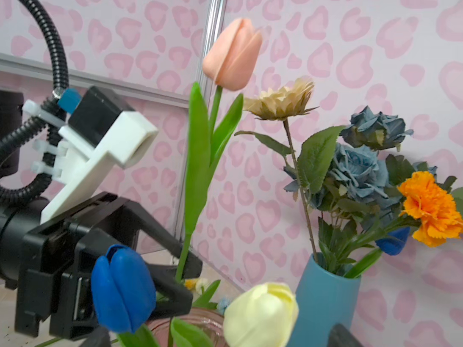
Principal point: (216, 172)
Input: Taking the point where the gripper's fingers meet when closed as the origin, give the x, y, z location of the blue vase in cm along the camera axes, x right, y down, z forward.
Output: (14.7, 9.2, 29.1)
